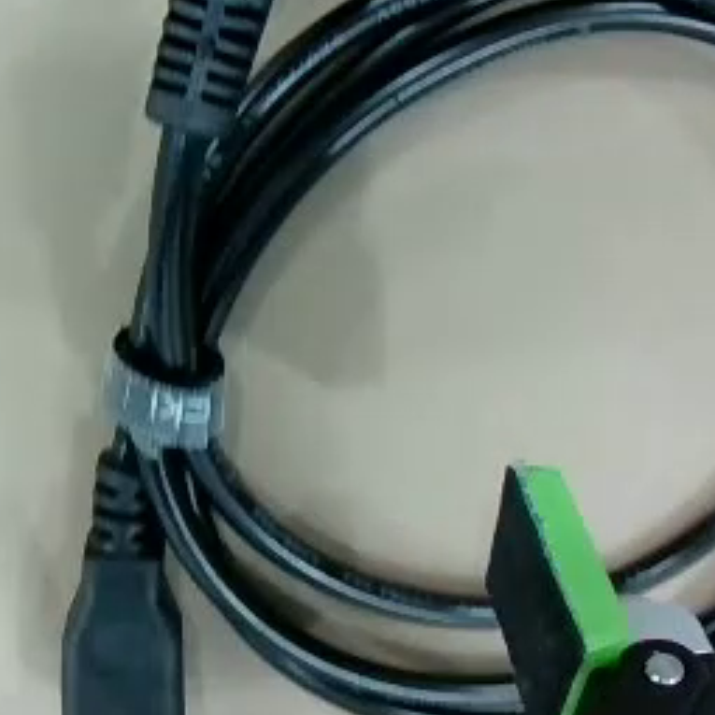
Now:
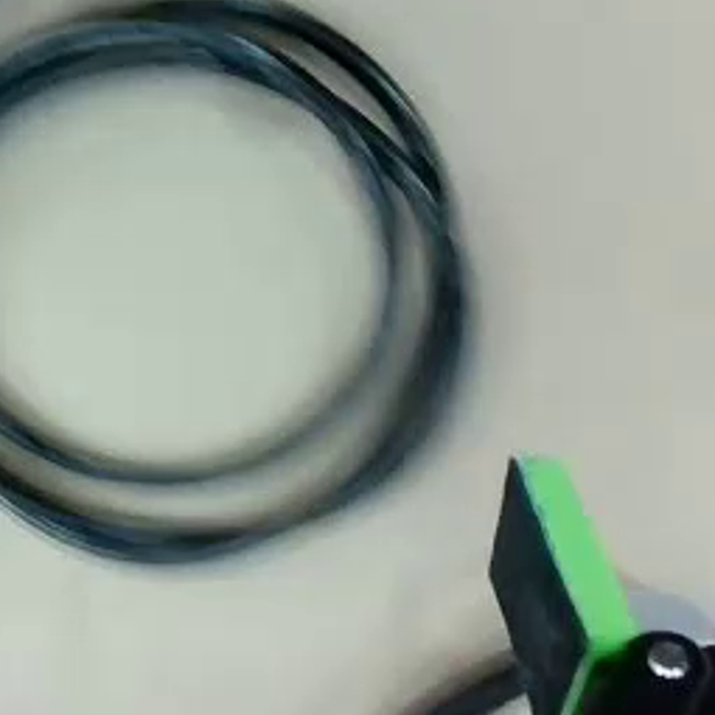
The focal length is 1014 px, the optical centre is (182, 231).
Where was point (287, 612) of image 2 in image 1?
out of view
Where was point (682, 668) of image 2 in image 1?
on the gripper
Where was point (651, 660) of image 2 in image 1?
on the gripper
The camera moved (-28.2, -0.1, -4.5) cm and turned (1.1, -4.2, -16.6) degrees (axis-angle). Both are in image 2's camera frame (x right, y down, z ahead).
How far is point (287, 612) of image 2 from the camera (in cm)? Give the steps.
Match in image 1: out of view, so can't triangulate
Depth by eye ≈ 27.6 cm
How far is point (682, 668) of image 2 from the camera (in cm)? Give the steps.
Match in image 1: it moves with the camera, so can't triangulate
Depth by eye ≈ 9.1 cm
